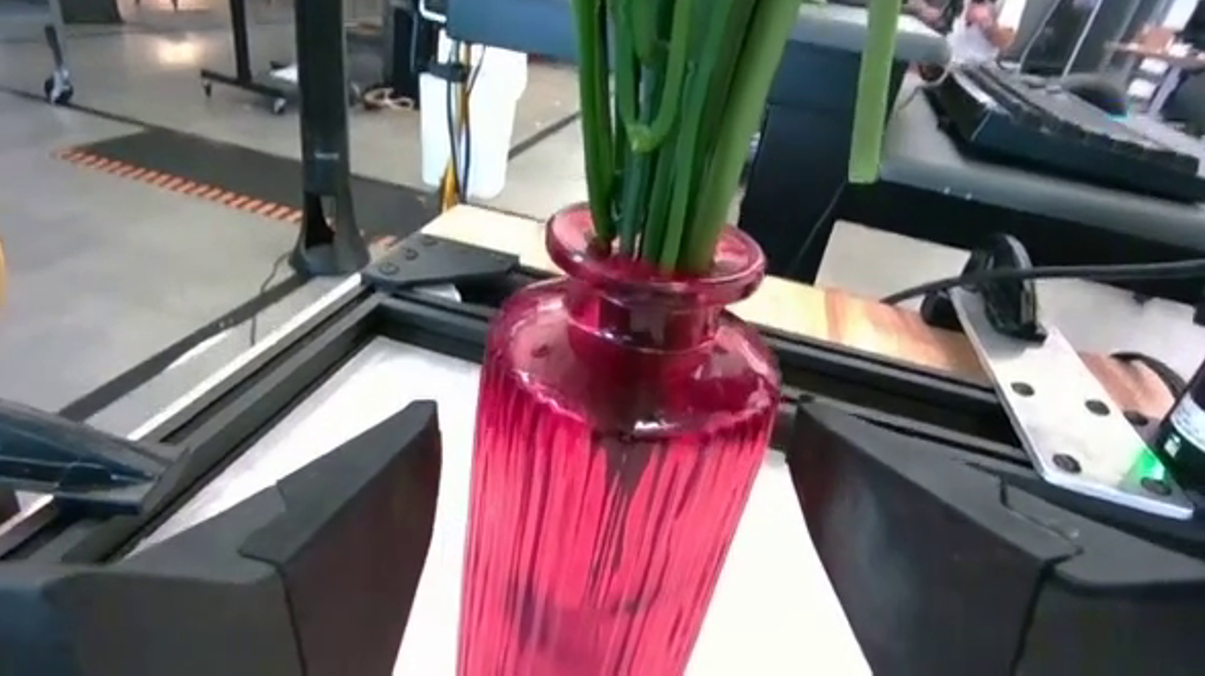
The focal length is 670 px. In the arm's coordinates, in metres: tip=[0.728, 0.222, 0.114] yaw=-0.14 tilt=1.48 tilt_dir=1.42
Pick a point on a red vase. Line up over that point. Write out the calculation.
Red vase: pixel (619, 459)
Going straight down, the gripper lands at: (620, 429)
Gap right in the picture ≈ -0.002 m
Gap up in the picture ≈ -0.015 m
Picture right, in the arm's axes = (cos(yaw), sin(yaw)) = (cos(-0.14), sin(-0.14)) = (0.990, -0.140)
Picture up, in the arm's axes = (-sin(yaw), cos(yaw)) = (0.140, 0.990)
Move = gap right × picture right + gap up × picture up = -0.002 × (0.990, -0.140) + (-0.015) × (0.140, 0.990) = (-0.004, -0.015) m
New position = tip + move = (0.728, 0.222) + (-0.004, -0.015) = (0.724, 0.207) m
Length of the move = √((-0.004)² + (-0.015)²) = 0.016 m
Lined up before the move (within 0.02 m)? 0.016 < 0.02, so yes
